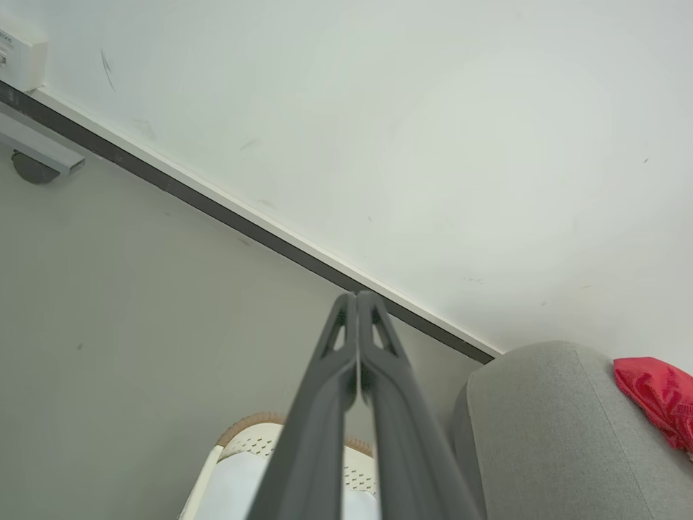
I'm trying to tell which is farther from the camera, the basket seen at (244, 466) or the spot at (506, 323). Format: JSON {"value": "spot at (506, 323)"}
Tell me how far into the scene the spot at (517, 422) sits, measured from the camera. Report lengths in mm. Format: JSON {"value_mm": 567}
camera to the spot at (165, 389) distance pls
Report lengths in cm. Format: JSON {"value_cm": 49.5}
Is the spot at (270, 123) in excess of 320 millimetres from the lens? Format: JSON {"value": true}
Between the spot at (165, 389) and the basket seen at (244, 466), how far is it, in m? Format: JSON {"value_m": 0.163}
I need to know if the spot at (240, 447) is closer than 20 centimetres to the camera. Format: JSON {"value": false}
